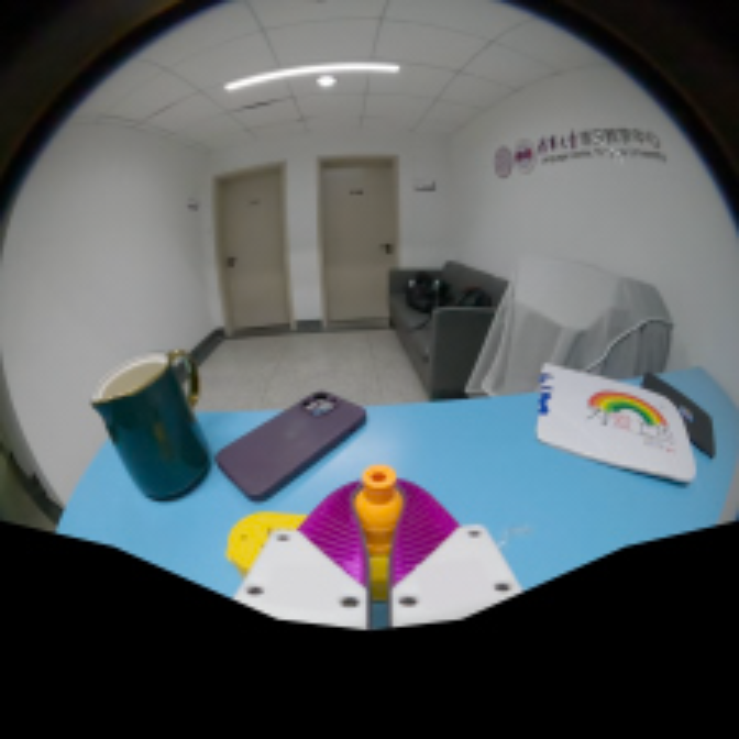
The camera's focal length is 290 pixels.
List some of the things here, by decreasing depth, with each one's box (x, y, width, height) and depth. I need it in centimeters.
beige door: [218, 168, 72, 162]; 316.8 cm
beige door: [320, 158, 76, 162]; 285.8 cm
black bag: [406, 271, 43, 42]; 242.8 cm
black bag: [452, 287, 40, 20]; 198.5 cm
gray sofa: [389, 261, 119, 138]; 158.9 cm
purple smartphone: [214, 393, 152, 108]; 25.3 cm
dark green pitcher: [92, 350, 119, 151]; 18.1 cm
yellow plastic object: [224, 511, 83, 63]; 15.3 cm

